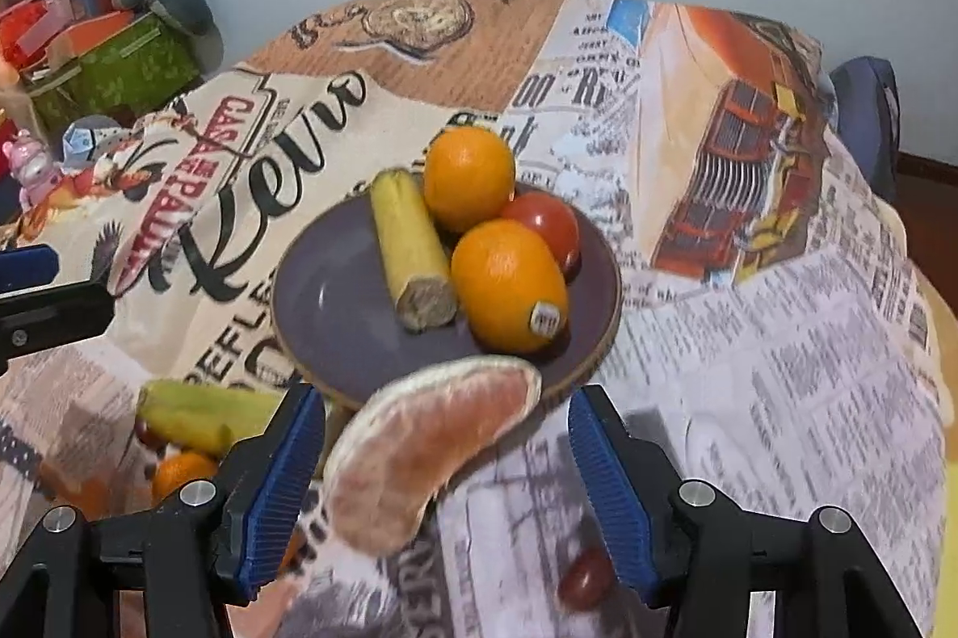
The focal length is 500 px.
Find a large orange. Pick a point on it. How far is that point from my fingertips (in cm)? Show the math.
Where the fingertips would meet: pixel (447, 412), depth ≈ 12.9 cm
Large orange: pixel (505, 273), depth ≈ 21.6 cm
Ahead = object depth - fingertip depth = 21.6 - 12.9 = 8.7 cm
Right of the fingertips ≈ 2.6 cm
Down from the fingertips ≈ -3.7 cm
Total distance = √(ahead² + right² + down²) = √(8.7² + 2.6² + (-3.7)²) = 9.8 cm
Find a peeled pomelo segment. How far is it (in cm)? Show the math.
Position in the image: (433, 418)
Edge pixels: (375, 394), (457, 471)
Size in pixels = √((457 - 375)² + (471 - 394)²) = 112 px
Physical size ≈ 4.5 cm
Depth = focal length · physical size / size in pixels = 500 · 4.5 / 112 = 20.1 cm
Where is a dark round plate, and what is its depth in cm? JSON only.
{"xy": [338, 327], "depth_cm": 26.5}
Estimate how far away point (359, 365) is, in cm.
24.6
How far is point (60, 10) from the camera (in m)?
1.040
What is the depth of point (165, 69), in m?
1.331
